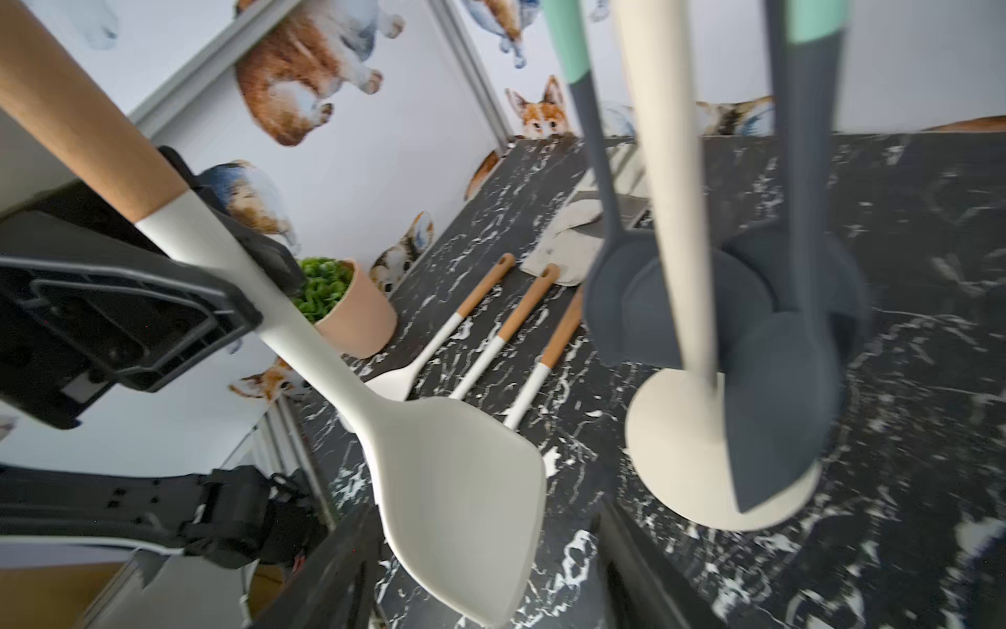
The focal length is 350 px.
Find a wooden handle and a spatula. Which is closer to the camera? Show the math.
Wooden handle: pixel (498, 271), depth ≈ 55.9 cm
Spatula: pixel (456, 470), depth ≈ 17.8 cm
Depths: 17.8 < 55.9
Closer: spatula
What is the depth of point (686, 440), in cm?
31.5
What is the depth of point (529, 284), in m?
0.531
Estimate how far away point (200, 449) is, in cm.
67.9
